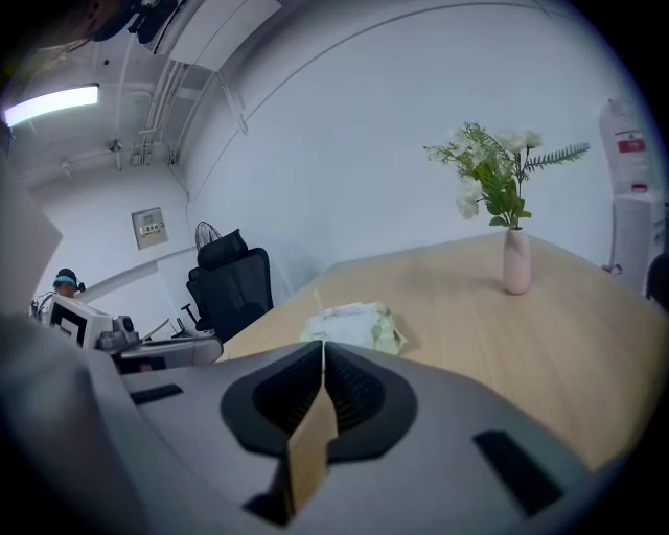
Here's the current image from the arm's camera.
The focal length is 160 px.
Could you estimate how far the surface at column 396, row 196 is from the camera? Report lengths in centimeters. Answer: 70.8 cm.
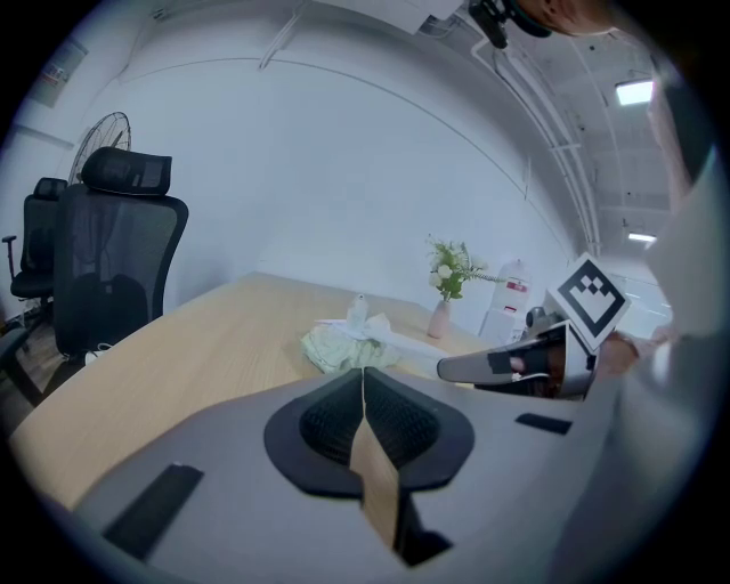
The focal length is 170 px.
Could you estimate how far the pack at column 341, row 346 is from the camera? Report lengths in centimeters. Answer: 23.6 cm.
